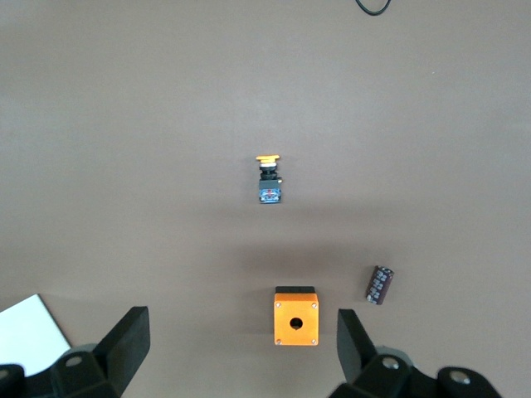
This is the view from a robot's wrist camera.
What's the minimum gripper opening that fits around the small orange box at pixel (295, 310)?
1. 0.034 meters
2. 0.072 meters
2
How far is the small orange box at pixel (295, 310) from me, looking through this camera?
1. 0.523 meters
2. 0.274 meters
1
